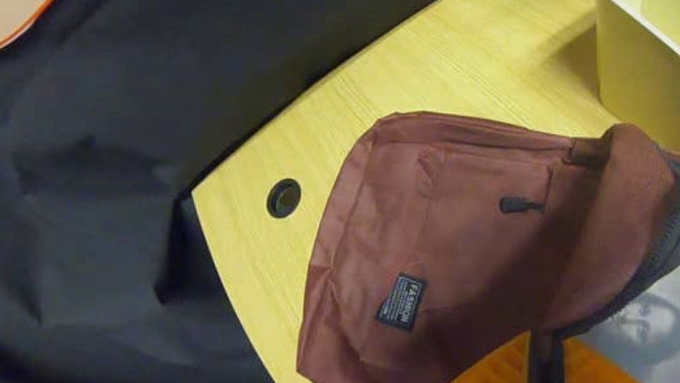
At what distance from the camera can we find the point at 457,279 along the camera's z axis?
329mm

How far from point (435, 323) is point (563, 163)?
0.613ft

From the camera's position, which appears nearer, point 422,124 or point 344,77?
point 422,124

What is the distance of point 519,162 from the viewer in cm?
32.0

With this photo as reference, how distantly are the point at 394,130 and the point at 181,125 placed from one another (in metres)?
0.299

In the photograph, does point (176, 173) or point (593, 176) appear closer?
point (593, 176)

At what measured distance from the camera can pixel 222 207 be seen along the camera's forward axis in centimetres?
59.4

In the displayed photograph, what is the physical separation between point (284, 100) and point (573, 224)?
1.414 feet

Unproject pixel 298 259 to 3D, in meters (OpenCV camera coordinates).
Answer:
(-0.053, 0.090, 0.496)

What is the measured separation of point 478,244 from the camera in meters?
0.329

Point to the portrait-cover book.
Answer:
(671,327)

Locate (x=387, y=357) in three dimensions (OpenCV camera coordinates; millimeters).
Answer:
(27, 150, 313)

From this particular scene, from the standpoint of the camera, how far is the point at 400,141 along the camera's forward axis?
360 mm

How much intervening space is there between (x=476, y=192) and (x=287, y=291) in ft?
0.891

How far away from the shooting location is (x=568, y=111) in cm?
40.6

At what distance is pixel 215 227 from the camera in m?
0.586

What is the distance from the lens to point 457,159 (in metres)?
0.339

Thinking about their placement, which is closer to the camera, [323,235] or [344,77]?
[323,235]
